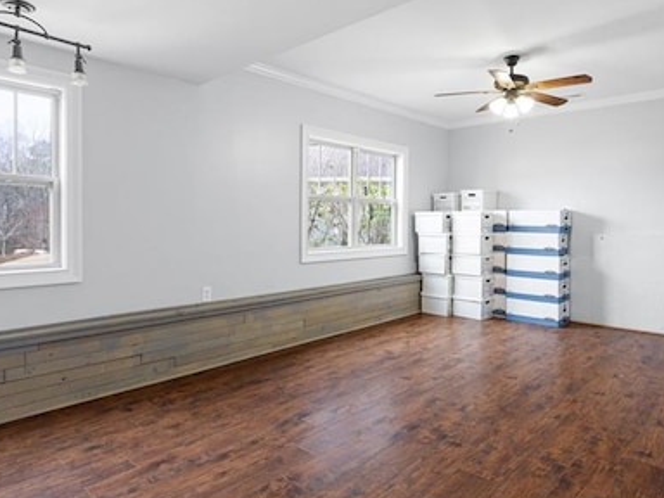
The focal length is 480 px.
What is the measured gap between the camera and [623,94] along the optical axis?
199 inches

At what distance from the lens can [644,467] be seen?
239cm

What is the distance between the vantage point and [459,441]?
273 cm

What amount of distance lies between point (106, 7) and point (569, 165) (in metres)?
5.19

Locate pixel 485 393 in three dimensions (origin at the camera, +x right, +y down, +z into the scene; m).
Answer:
(1.12, 1.04, 3.46)

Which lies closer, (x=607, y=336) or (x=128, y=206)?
(x=128, y=206)

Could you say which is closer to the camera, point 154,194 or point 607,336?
point 154,194

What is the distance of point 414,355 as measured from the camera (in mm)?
4457

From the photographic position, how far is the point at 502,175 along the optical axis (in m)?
6.29

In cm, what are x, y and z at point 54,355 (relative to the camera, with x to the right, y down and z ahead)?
(-183, 69, 336)

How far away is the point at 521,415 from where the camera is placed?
3.06 meters

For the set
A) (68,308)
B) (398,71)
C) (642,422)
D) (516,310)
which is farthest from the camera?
(516,310)

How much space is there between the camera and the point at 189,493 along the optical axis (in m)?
2.33

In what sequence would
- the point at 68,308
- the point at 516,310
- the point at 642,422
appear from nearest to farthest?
1. the point at 642,422
2. the point at 68,308
3. the point at 516,310

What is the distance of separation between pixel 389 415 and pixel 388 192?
3.52 metres

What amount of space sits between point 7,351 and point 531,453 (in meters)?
3.18

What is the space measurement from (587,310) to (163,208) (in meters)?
4.87

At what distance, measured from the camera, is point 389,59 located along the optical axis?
4.16 m

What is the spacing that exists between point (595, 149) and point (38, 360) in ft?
19.1

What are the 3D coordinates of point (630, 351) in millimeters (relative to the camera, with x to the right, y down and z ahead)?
(2878, 981, 4458)

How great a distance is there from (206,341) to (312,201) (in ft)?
6.06

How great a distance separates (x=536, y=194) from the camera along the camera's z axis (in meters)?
5.99

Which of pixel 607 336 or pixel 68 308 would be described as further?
pixel 607 336
